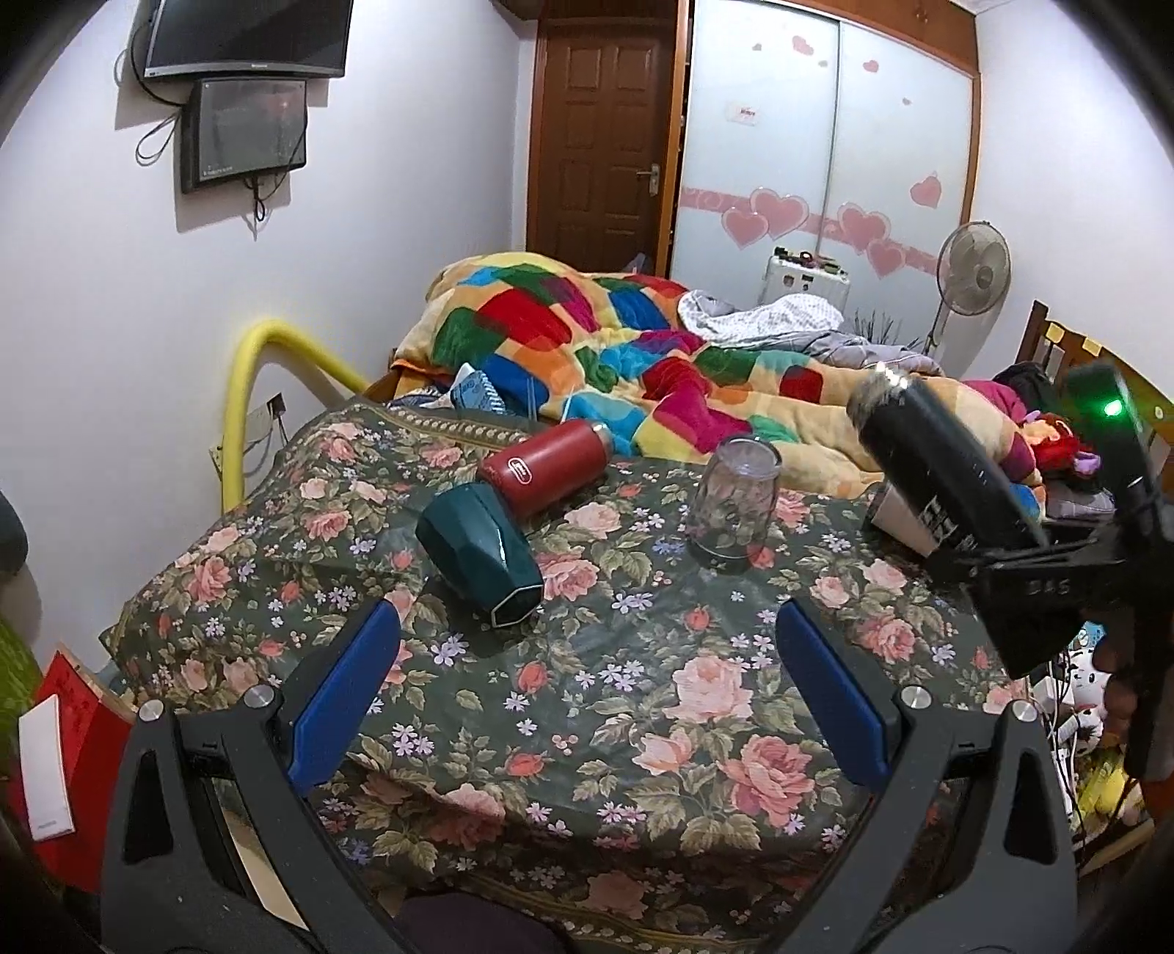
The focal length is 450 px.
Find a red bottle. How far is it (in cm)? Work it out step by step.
Pixel: (544, 463)
Edges: (532, 436), (566, 496)
Span in the image = √((566 − 532)² + (496 − 436)²) = 69 px
True span ≈ 5.9 cm
Distance = focal length × true span ÷ span in the image = 450 × 5.9 ÷ 69 = 38.5 cm
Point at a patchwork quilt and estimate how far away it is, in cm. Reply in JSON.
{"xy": [624, 346], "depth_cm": 91.5}
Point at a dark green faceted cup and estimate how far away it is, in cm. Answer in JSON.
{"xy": [481, 555], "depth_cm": 28.3}
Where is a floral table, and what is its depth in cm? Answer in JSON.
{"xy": [588, 705], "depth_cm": 25.9}
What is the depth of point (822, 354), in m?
0.803
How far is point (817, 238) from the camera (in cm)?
173.8
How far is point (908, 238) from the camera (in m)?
1.565
